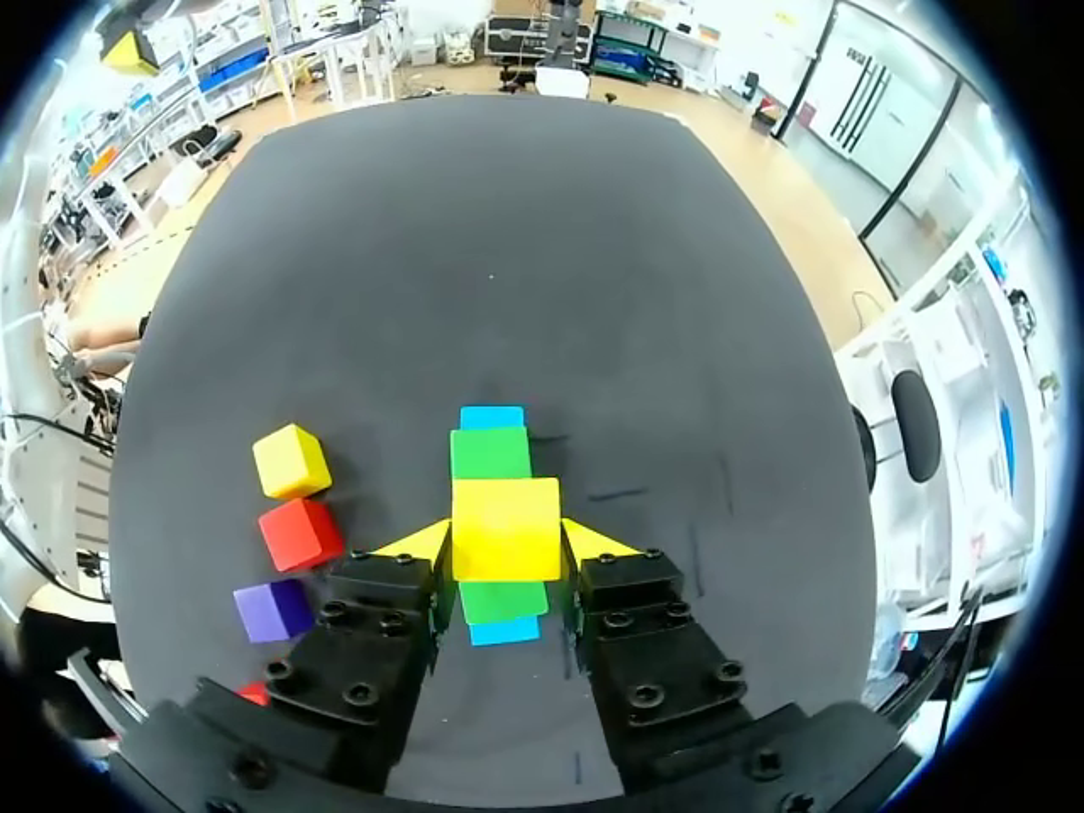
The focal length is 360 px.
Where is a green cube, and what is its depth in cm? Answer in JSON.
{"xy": [483, 453], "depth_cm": 13.3}
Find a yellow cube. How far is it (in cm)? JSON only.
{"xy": [505, 520], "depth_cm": 9.5}
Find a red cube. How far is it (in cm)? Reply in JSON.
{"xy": [298, 529], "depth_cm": 13.9}
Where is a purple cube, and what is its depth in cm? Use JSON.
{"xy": [276, 613], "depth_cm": 12.0}
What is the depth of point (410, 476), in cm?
18.4
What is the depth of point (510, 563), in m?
0.090
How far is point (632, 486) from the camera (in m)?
0.190
